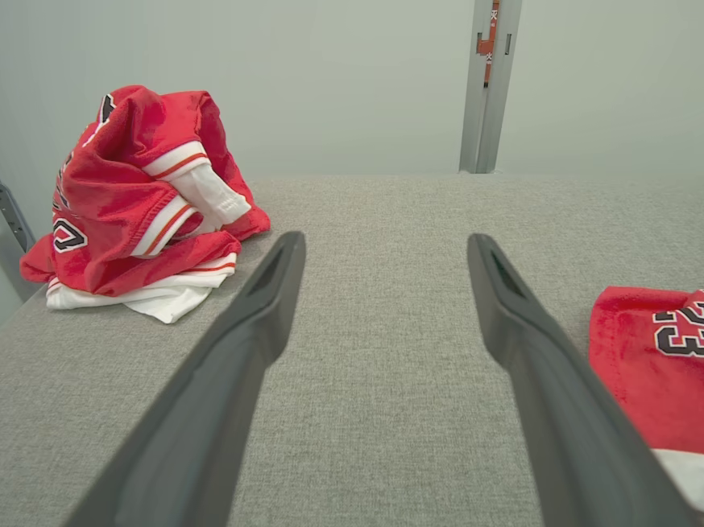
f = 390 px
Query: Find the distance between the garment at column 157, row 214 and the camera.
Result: 0.269 m.
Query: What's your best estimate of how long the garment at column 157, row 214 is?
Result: 0.187 m.
